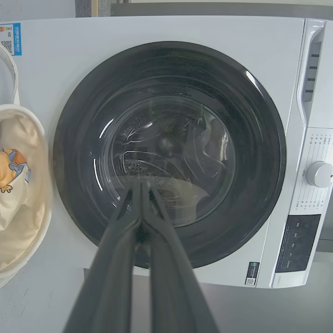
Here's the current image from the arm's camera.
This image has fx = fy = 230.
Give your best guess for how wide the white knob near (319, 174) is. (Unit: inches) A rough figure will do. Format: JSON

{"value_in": 2}

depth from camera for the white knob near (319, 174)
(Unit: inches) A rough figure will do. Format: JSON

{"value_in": 18}

